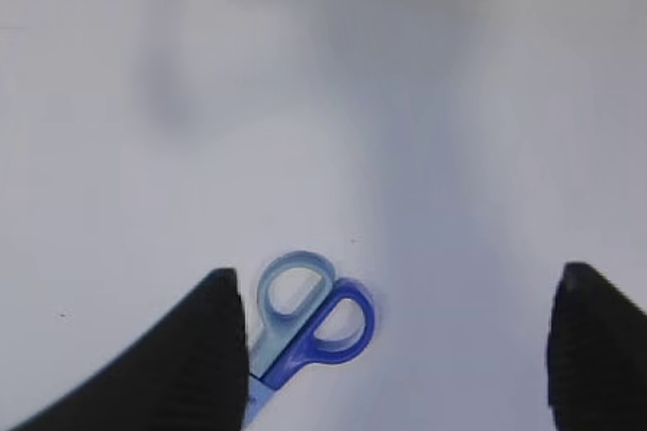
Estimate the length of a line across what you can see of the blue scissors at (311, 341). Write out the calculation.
True size ≈ 4.5 cm
Endpoints: (259, 335), (364, 349)
Size in pixels = sqrt((364 - 259)^2 + (349 - 335)^2) = 106 px
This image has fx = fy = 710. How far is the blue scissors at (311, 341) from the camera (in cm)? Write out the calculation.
Depth = focal length * true size / size in pixels = 710 * 4.5 / 106 = 30.1 cm
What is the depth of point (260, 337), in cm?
30.3
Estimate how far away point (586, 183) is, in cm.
31.3
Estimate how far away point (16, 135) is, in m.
0.280
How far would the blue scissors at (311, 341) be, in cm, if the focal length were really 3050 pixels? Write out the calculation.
Depth = focal length * true size / size in pixels = 3050 * 4.5 / 106 = 129.5 cm
